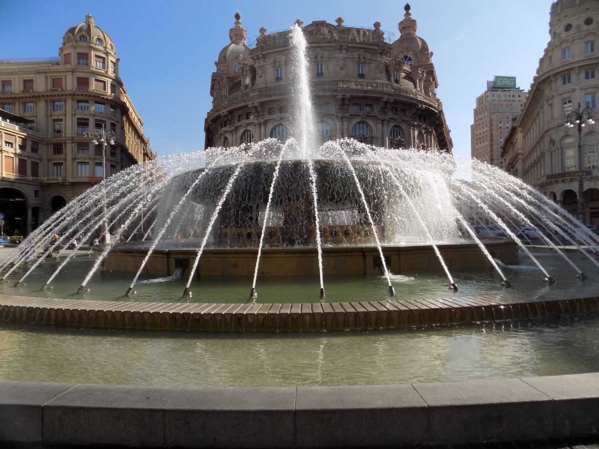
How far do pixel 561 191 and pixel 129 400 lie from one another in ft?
166

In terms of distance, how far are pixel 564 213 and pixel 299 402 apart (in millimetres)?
11534

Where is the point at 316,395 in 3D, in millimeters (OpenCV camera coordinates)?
(98, 996, 2287)

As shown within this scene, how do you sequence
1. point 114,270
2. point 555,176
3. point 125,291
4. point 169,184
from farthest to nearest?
point 555,176 > point 169,184 > point 114,270 > point 125,291

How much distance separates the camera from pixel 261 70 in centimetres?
4737

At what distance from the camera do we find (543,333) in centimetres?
414

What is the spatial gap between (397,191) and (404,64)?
147 ft

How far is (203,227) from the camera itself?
1922 cm

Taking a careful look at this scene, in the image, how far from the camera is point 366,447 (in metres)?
2.14

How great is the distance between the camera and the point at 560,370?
123 inches

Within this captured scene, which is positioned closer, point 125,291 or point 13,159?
point 125,291

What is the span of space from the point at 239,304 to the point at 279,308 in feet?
2.08

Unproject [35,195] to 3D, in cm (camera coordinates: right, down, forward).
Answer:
(-3183, -346, 4729)

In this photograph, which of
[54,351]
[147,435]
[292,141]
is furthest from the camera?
[292,141]

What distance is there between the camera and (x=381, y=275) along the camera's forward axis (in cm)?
788

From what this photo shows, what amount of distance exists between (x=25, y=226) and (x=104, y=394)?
55.6 meters

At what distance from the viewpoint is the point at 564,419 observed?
2.19m

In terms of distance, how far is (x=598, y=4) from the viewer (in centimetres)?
4111

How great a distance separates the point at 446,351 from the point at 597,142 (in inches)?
1902

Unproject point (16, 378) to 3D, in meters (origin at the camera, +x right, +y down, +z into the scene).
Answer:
(-2.30, 1.25, 3.18)

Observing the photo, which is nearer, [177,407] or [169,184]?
[177,407]

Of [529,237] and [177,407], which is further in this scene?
[529,237]

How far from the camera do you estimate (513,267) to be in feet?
30.9
